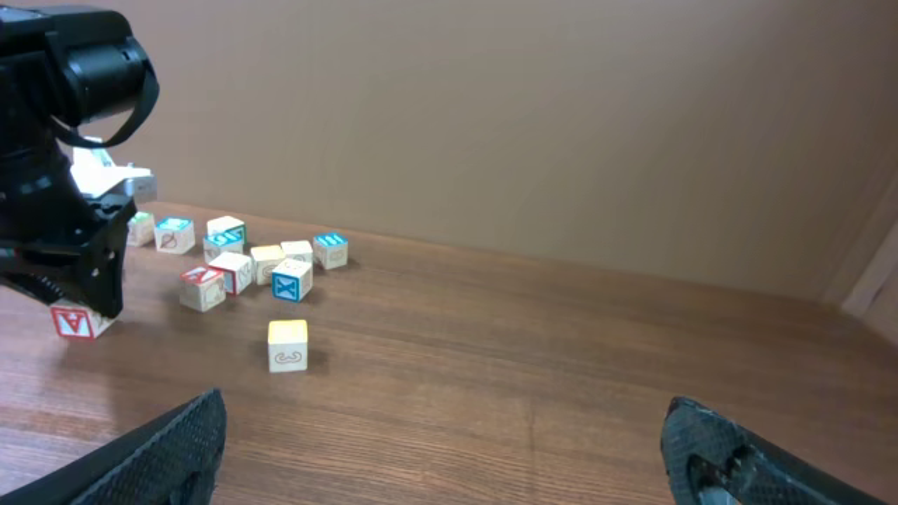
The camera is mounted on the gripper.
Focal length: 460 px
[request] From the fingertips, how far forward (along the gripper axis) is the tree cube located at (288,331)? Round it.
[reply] about 9 inches
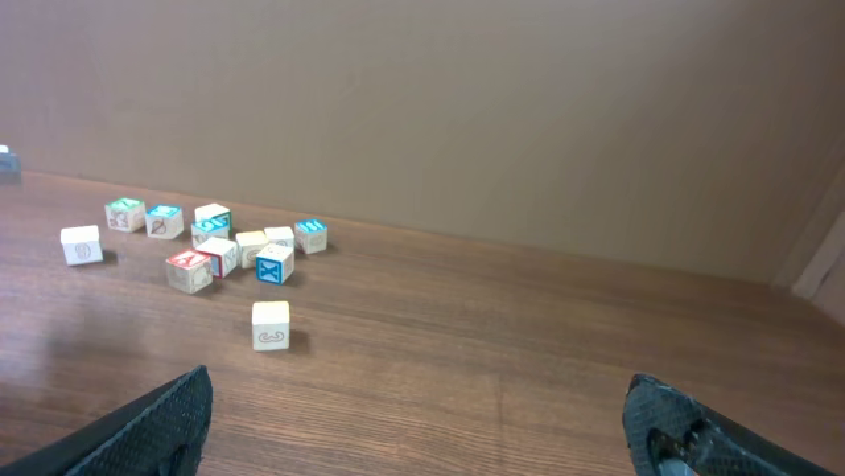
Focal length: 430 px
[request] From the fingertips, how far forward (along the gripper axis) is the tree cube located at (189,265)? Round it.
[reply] about 12 inches
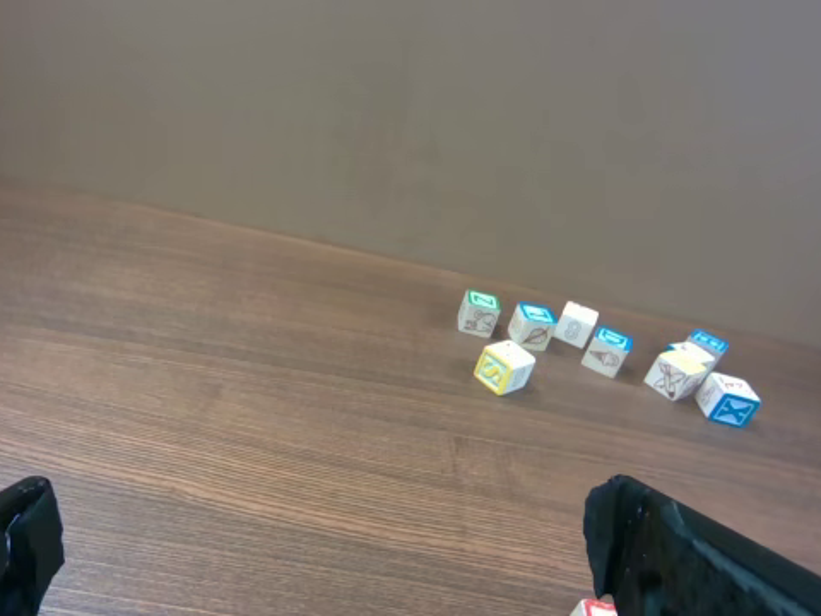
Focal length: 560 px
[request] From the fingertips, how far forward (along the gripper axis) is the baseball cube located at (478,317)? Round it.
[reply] about 15 inches
